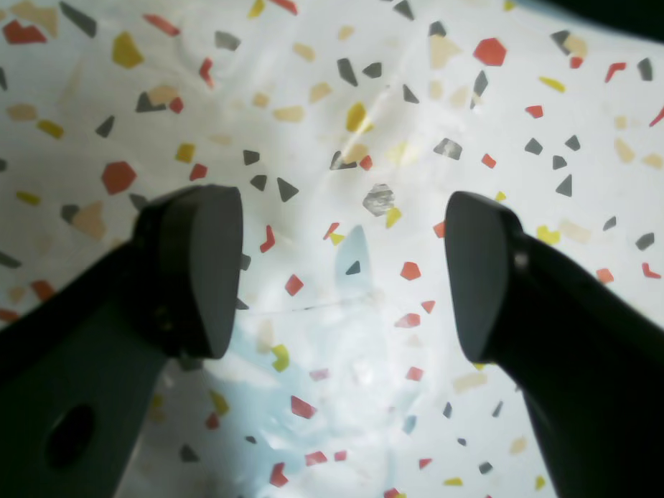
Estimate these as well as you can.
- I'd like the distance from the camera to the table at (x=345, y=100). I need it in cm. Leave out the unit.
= 17.1
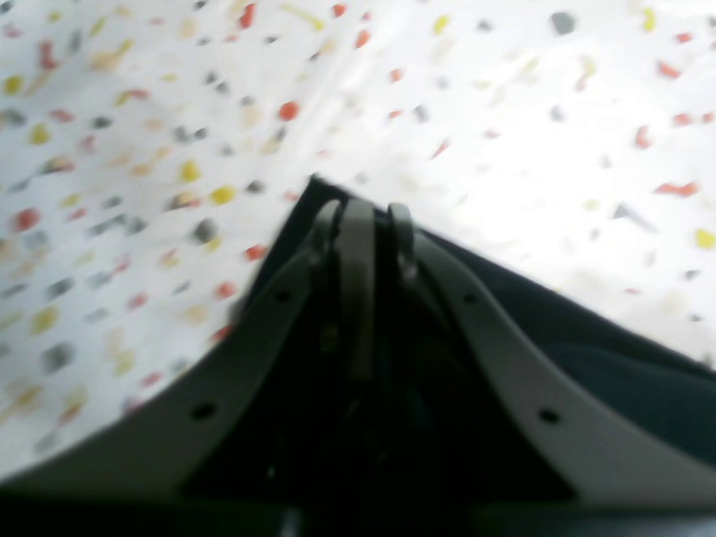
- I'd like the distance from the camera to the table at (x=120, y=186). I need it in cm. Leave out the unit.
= 24.8
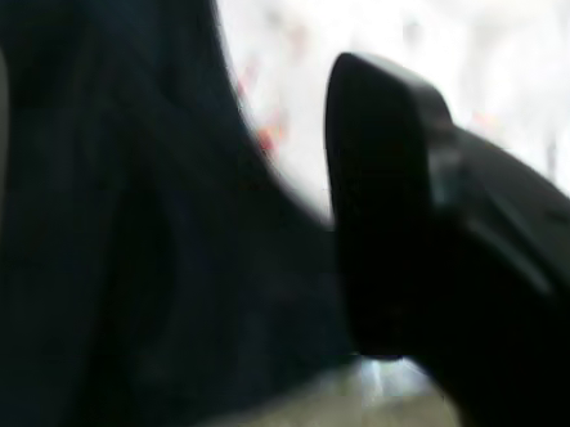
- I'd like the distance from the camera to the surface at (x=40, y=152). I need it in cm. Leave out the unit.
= 21.3
